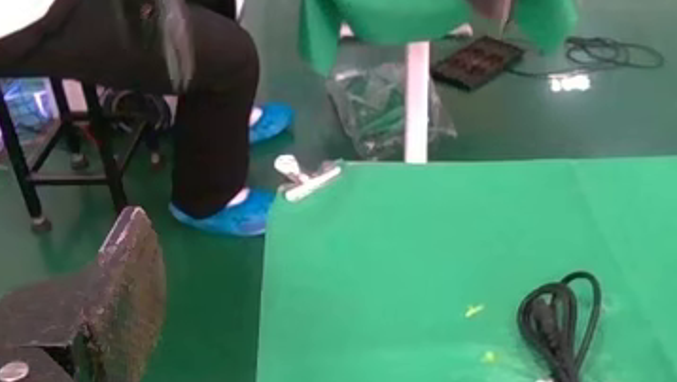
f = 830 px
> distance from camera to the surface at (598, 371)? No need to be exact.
Roughly 2 feet
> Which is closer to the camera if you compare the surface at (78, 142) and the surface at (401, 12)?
The surface at (401, 12)
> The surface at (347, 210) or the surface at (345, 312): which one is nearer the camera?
The surface at (345, 312)
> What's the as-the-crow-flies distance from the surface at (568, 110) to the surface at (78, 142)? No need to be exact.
Roughly 4 feet
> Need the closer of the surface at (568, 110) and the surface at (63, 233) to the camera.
The surface at (63, 233)
